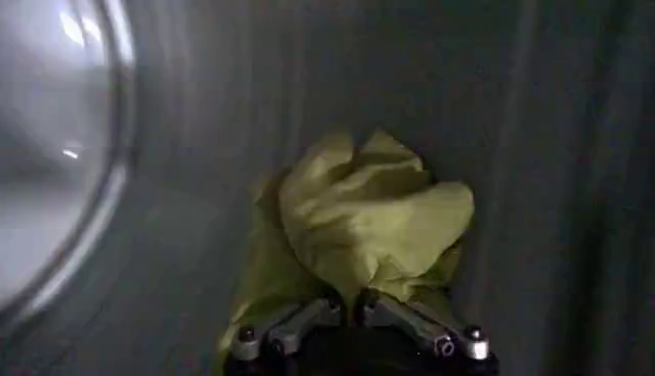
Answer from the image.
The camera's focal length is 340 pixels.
direct distance the spot at pixel x=132, y=222–the spot at pixel x=254, y=110 (mm): 225
est. distance the spot at pixel x=15, y=167 to the spot at pixel x=33, y=170 (mm): 15
the spot at pixel x=15, y=167 observed depth (mm): 386
the spot at pixel x=207, y=88 camera distance (mm): 405
viewer distance to the spot at pixel x=0, y=262 (mm): 387
d(the spot at pixel x=207, y=88, the spot at pixel x=82, y=101) (mm): 165
